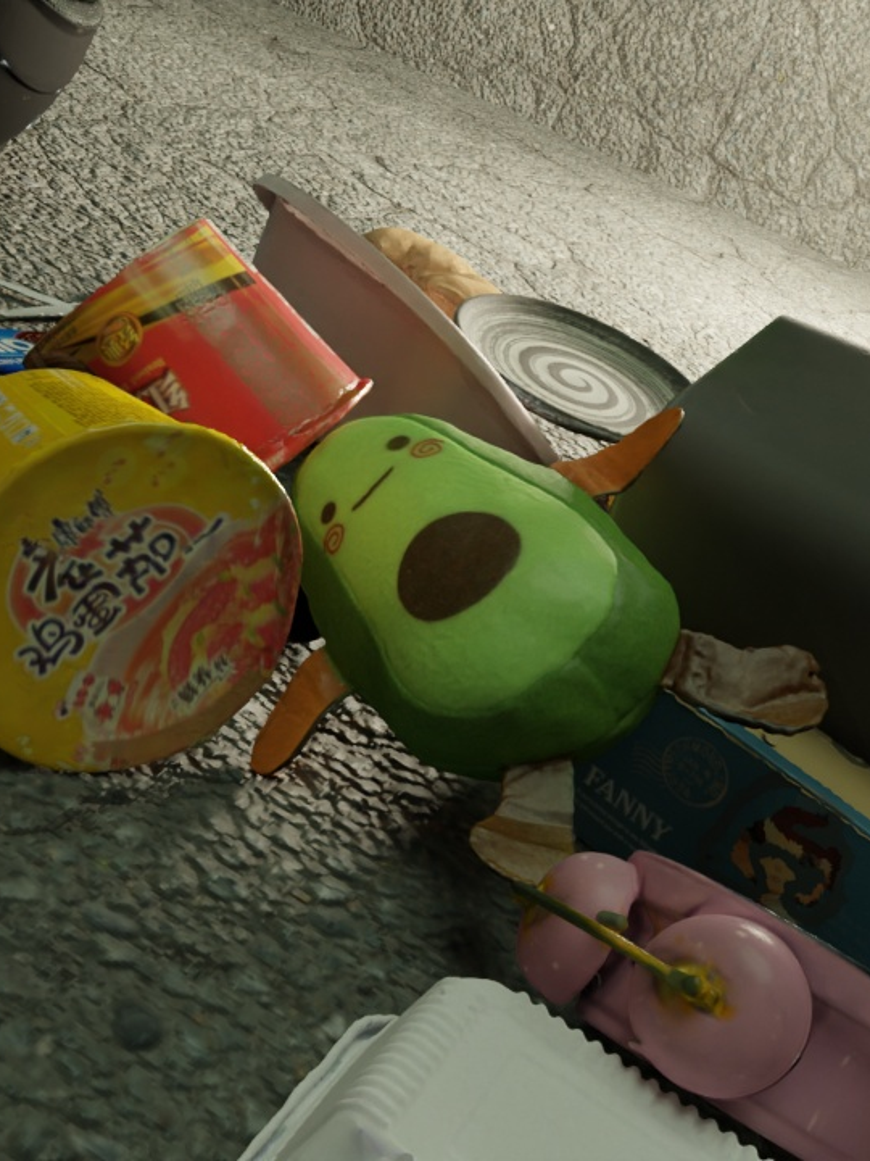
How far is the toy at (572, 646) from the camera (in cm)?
59.1
